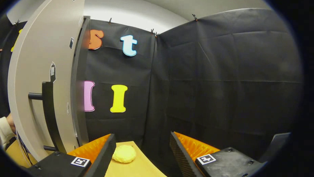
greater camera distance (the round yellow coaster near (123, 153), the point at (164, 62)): the point at (164, 62)
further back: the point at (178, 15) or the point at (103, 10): the point at (178, 15)
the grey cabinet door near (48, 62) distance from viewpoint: 0.114 meters
